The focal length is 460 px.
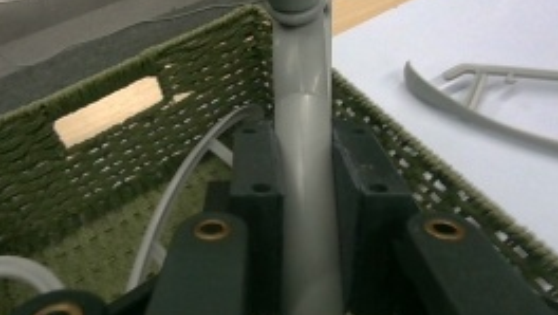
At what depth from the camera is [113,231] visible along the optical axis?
14.17 inches

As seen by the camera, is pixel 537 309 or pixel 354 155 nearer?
pixel 537 309

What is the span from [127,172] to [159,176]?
0.088 feet

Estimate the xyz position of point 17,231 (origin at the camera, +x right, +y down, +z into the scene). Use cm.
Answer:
(-19.9, 5.6, 34.6)

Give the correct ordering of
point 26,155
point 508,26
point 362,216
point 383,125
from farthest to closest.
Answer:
point 508,26 > point 26,155 > point 383,125 > point 362,216

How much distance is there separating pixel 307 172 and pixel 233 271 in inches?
1.46

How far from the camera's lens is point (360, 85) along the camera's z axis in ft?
1.49

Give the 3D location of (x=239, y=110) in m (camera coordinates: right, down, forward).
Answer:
(-0.034, -0.040, 0.390)

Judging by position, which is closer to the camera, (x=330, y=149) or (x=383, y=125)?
(x=330, y=149)

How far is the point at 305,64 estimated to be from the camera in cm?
11.6

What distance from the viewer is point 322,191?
0.310 feet

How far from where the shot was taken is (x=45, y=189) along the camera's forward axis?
1.112ft

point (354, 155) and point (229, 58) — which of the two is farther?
point (229, 58)

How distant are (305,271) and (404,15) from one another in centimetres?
48.7

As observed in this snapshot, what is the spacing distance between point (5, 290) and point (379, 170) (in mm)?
332

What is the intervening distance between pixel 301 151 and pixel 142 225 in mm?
290

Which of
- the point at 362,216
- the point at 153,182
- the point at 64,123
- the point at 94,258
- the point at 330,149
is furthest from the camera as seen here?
the point at 64,123

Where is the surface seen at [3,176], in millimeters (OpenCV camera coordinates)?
(-191, 13, 311)

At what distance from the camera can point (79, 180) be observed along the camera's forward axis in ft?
1.15

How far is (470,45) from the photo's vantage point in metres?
0.48

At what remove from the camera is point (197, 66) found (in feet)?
1.14

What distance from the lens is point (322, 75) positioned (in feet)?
0.39

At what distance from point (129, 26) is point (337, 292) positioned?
176.0cm
